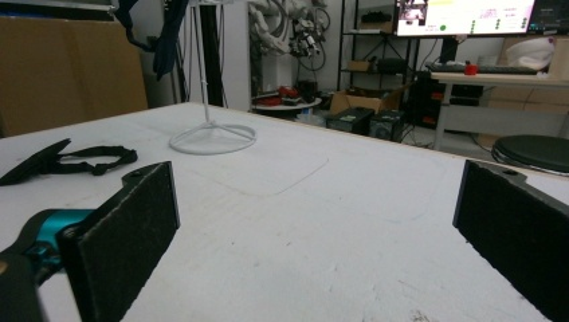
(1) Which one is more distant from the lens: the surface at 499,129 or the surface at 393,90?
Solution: the surface at 393,90
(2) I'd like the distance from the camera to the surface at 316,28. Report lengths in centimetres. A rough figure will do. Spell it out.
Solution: three hundred four centimetres
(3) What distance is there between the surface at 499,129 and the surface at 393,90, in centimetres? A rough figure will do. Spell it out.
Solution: one hundred four centimetres
